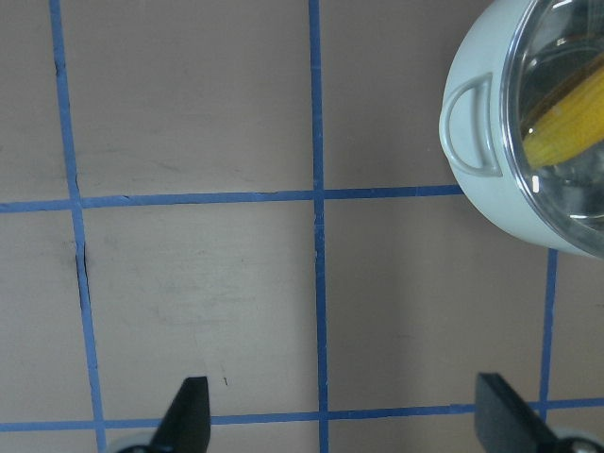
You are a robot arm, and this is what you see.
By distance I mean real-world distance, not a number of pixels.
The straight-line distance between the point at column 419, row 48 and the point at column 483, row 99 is 5 inches.
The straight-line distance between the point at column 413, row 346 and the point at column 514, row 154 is 10 inches.
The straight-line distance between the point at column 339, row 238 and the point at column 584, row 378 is 12 inches.
